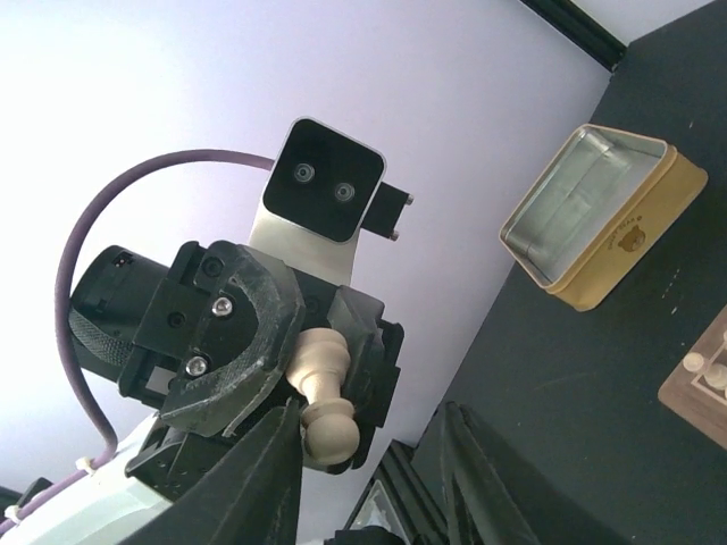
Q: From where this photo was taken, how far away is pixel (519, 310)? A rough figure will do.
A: about 23 inches
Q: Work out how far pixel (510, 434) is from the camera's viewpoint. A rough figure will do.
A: about 20 inches
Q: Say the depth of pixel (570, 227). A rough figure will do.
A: about 23 inches
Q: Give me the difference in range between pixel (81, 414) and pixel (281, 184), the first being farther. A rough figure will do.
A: about 18 inches
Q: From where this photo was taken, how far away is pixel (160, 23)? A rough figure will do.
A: about 23 inches
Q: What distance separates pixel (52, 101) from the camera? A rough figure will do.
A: about 23 inches
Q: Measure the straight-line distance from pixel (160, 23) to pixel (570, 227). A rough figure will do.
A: about 24 inches
